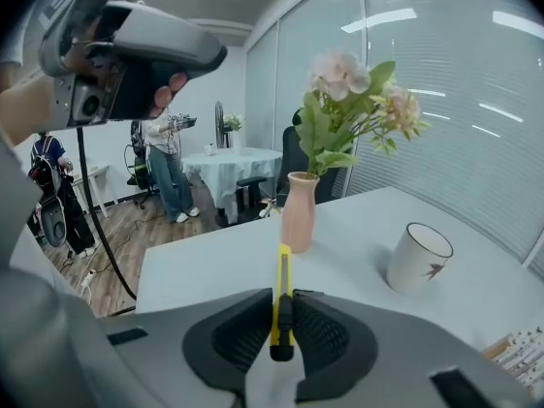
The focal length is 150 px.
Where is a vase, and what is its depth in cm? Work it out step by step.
Location: (299, 210)
Edge pixels: (283, 210), (314, 214)
Apparent size = √((314 − 283)² + (214 − 210)²) = 31 px
Real size ≈ 4.9 cm
Depth = focal length × real size / apparent size = 150 × 4.9 / 31 = 23.7 cm
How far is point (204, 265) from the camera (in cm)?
22.2
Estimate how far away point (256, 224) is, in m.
0.331
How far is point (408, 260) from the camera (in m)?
0.157
